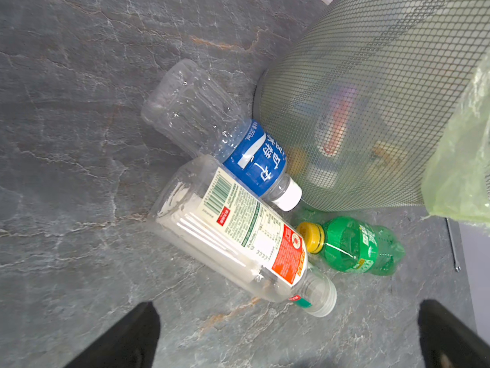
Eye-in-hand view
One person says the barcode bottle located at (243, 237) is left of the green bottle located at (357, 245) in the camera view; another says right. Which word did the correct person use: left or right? Left.
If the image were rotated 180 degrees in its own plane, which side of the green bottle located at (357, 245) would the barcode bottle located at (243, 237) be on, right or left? Right.
